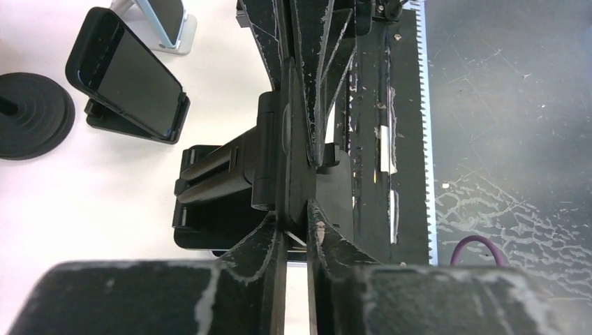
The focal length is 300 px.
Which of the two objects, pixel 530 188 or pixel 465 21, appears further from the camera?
pixel 465 21

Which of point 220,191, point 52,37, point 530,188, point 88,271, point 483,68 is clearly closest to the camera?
point 88,271

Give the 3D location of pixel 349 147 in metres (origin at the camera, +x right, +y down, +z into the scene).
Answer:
(0.069, -0.029, 0.426)

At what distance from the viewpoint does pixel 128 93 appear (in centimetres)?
29.2

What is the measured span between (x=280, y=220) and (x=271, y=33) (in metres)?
0.077

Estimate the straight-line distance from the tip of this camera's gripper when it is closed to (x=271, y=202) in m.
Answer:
0.038

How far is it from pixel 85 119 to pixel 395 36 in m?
0.461

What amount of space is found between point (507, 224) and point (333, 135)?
0.918ft

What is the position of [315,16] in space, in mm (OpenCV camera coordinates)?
(6, -60, 118)

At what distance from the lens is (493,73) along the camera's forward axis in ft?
1.620

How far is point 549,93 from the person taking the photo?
0.500 metres

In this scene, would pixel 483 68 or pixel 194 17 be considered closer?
pixel 194 17

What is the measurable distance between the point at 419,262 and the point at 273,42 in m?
0.361

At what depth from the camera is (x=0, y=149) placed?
0.349 m

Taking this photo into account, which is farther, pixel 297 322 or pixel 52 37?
pixel 52 37

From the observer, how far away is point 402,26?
49.2 centimetres

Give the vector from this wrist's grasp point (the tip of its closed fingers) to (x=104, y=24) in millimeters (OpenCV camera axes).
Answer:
(-164, -140, 102)

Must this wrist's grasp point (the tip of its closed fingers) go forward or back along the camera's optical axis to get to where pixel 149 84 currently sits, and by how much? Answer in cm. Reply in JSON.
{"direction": "forward", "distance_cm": 17.0}

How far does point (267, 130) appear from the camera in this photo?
0.121 meters

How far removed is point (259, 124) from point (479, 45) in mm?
532

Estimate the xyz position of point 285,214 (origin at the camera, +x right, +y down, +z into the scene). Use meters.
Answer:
(-0.005, 0.017, 0.111)

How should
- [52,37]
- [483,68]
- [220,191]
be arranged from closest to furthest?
[220,191], [52,37], [483,68]

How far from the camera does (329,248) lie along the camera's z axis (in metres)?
0.087

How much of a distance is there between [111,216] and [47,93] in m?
0.174

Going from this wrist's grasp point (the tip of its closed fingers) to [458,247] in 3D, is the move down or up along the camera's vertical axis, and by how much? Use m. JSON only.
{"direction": "down", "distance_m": 0.088}

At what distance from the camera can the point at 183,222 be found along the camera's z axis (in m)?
0.188

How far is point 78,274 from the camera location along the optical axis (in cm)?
3.5
